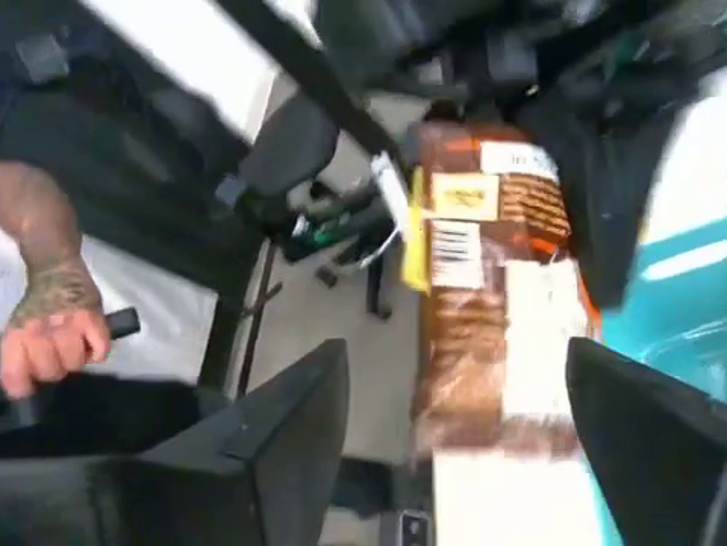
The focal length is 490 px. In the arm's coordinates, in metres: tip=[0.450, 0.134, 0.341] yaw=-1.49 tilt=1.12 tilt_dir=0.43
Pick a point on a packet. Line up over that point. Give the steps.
Packet: pixel (491, 288)
Where the gripper would land: below the image
Error right in the image ≈ -0.005 m
Error up in the image ≈ 0.036 m
Image right, in the arm's axes = (cos(yaw), sin(yaw)) = (cos(-1.49), sin(-1.49)) = (0.081, -0.997)
Image up, in the arm's axes = (-sin(yaw), cos(yaw)) = (0.997, 0.081)
Move = error right × image right + error up × image up = -0.005 × (0.081, -0.997) + 0.036 × (0.997, 0.081) = (0.035, 0.008) m
Target = tip + move = (0.450, 0.134) + (0.035, 0.008) = (0.485, 0.142) m
Distance to move = √(0.035² + 0.008²) = 0.036 m
Lined up already (within 0.02 m)? 0.036 ≥ 0.02, so no
